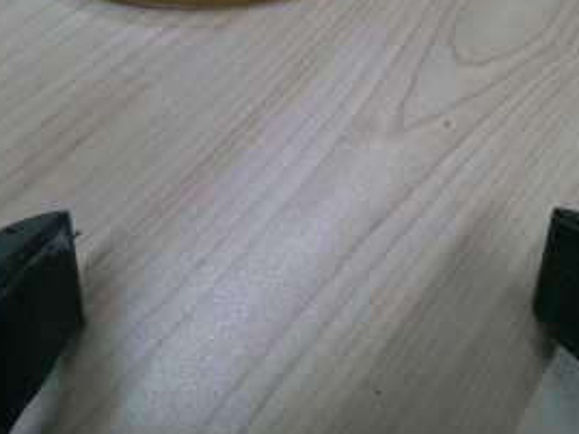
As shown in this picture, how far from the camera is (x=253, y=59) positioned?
12.4cm

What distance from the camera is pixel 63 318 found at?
0.256ft

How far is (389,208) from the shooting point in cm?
10.7

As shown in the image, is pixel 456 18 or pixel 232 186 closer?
pixel 232 186

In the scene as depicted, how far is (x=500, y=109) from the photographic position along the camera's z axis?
12.0 cm

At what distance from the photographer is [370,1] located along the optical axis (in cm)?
13.5

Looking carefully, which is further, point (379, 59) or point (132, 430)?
point (379, 59)

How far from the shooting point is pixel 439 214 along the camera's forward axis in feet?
0.351

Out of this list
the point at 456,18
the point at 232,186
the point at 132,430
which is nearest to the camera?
the point at 132,430

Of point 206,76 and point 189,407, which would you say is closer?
point 189,407

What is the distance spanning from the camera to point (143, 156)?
11.0 cm

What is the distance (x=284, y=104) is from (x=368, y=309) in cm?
5.4

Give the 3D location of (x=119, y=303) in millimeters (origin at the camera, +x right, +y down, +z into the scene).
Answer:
(-35, 18, 95)

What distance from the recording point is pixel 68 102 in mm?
116

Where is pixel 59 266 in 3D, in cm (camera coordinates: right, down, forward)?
(-3.8, 0.8, 7.6)

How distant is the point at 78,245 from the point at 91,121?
0.033 metres

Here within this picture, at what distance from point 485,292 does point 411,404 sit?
2.8 cm

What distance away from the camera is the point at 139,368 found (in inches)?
3.56

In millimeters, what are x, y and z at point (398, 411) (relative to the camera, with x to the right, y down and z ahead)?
(20, 36, 90)

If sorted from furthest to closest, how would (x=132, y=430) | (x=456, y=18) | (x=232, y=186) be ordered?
(x=456, y=18) > (x=232, y=186) > (x=132, y=430)

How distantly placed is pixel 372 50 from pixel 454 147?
0.116ft

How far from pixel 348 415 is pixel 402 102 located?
7.5 cm

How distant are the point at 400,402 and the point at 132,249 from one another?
2.45 inches
